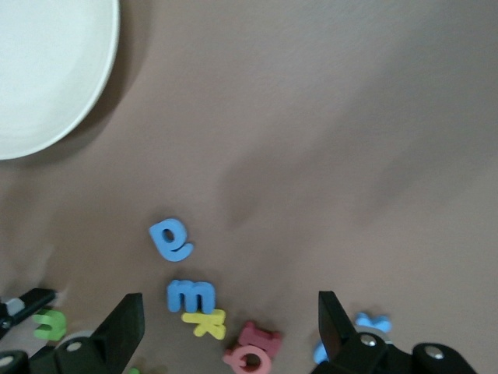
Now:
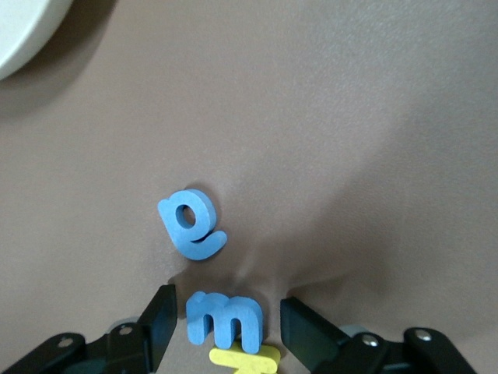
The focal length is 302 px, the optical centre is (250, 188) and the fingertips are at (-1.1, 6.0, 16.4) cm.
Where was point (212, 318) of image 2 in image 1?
[184, 295]
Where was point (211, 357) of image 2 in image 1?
[183, 318]
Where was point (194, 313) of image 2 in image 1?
[173, 293]
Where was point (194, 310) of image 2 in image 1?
[172, 291]
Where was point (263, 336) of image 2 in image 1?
[215, 304]
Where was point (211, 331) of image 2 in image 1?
[183, 303]
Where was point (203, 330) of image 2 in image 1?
[178, 303]
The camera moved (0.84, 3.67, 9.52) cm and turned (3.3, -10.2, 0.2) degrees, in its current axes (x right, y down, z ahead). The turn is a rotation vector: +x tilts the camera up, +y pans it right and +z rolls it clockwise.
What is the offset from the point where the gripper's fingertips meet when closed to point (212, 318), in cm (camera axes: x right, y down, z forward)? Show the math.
Match in image 1: (184, 295)
Lens distortion: small
With the camera's turn undone = (184, 295) rotated by (-3.3, 10.2, -0.2) degrees = (238, 312)
Disparity in x = 238 - 212 = 26 px
Pixels from centre = 238 - 250 = -12 px
Depth = (focal length · move right - pixels from centre · move ahead) / disparity = (302 · 0.84 - (-12) · 9.52) / 26 = (253.68 - (-114.24)) / 26 = 367.92 / 26 = 14.2 cm
Right of the camera = (x - centre x) · depth / focal length = (212 - 250) · 14.2 / 302 = -1.8 cm
Down from the camera = (y - centre y) · depth / focal length = (318 - 188) · 14.2 / 302 = 6.1 cm
Offset = (right, down, depth) - fingertips = (-1.8, 6.1, 14.2) - (-1.1, 6.0, 16.4) = (-0.7, 0.1, -2.2) cm
Between the fingers? yes
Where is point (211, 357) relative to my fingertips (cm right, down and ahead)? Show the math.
Match in image 1: (183, 318)
Lens distortion: small
With the camera's turn undone = (183, 318) rotated by (-3.3, 10.2, -0.2) degrees = (237, 336)
Disparity in x = 237 - 211 = 26 px
Pixels from centre = 237 - 250 = -13 px
Depth = (focal length · move right - pixels from centre · move ahead) / disparity = (302 · 0.84 - (-13) · 9.52) / 26 = (253.68 - (-123.76)) / 26 = 377.44 / 26 = 14.5 cm
Right of the camera = (x - centre x) · depth / focal length = (211 - 250) · 14.5 / 302 = -1.9 cm
Down from the camera = (y - centre y) · depth / focal length = (357 - 188) · 14.5 / 302 = 8.1 cm
Offset = (right, down, depth) - fingertips = (-1.9, 8.1, 14.5) - (-1.1, 6.0, 16.4) = (-0.8, 2.1, -1.9) cm
Between the fingers? no
